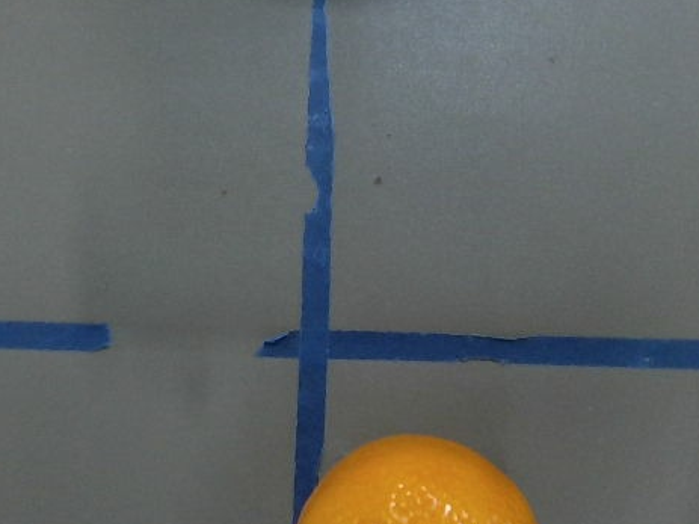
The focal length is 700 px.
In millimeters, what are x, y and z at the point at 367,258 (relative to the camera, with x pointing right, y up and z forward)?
(6, 1, 243)

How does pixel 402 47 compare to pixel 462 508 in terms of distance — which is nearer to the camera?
pixel 462 508

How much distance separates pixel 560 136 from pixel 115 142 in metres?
0.16

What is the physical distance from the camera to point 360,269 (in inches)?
9.58

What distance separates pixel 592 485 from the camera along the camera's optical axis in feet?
0.77

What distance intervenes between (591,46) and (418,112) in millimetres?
65

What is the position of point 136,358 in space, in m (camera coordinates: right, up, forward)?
(-0.075, -0.034, 0.244)

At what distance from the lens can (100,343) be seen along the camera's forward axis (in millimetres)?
245

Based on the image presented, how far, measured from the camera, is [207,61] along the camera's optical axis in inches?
9.90

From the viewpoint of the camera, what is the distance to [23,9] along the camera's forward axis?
0.26 meters

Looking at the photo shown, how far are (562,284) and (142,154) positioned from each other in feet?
0.51

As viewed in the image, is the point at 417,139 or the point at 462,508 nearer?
the point at 462,508

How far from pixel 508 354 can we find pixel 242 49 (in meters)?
0.14

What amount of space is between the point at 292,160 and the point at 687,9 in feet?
0.49

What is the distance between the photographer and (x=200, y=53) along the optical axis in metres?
0.25

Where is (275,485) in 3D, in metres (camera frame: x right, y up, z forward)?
(-0.025, -0.076, 0.239)

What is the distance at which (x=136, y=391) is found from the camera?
243mm

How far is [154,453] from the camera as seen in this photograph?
0.24 metres

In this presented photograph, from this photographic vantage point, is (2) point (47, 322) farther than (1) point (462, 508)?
Yes

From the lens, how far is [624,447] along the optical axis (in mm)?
235

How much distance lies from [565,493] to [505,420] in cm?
3.1
